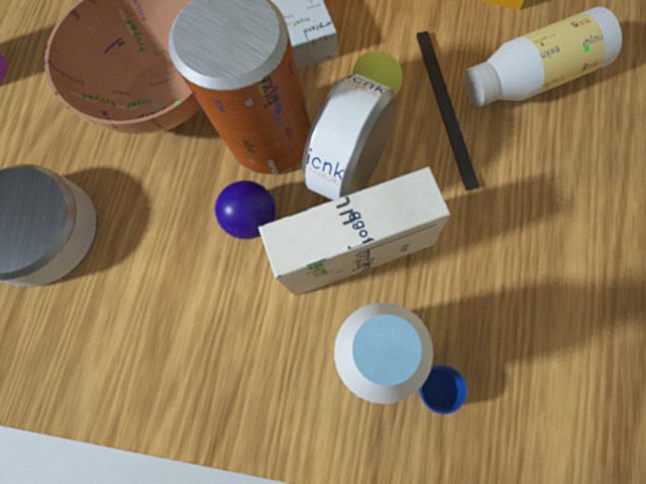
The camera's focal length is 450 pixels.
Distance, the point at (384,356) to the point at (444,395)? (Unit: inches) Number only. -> 5.4
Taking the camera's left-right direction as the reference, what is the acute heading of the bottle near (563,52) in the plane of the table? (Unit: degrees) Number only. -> 23
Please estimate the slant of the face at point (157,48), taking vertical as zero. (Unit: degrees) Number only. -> 47
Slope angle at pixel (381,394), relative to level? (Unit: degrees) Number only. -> 64
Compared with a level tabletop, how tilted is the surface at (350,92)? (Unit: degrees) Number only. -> 16
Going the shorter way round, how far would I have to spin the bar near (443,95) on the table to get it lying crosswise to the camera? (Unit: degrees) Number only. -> 78
